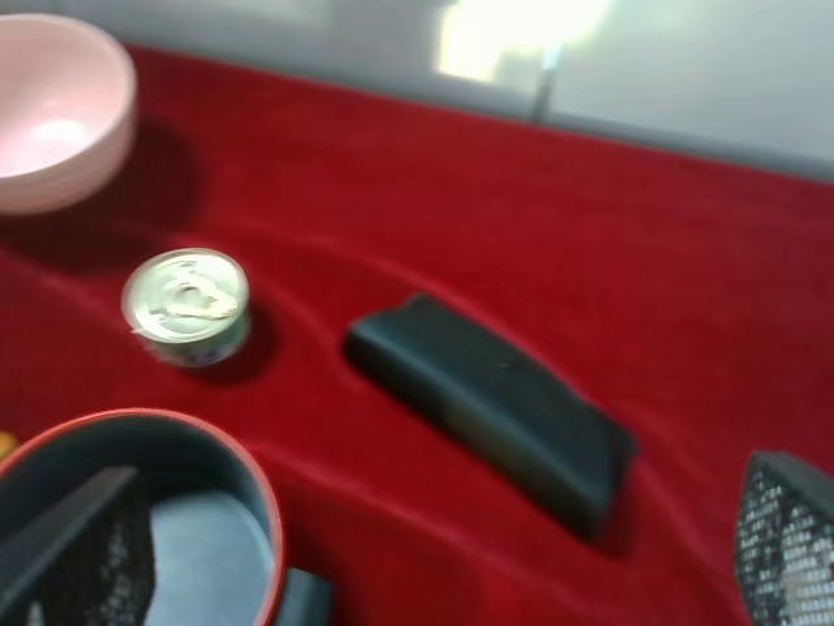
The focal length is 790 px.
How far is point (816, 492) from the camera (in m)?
0.093
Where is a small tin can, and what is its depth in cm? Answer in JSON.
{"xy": [186, 296], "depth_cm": 46.7}
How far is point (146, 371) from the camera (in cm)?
47.4
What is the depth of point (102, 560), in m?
0.093
